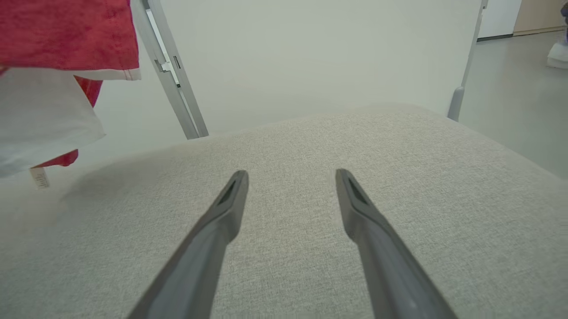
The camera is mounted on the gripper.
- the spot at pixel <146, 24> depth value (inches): 22.5
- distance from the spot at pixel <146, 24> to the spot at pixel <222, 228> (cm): 71.7
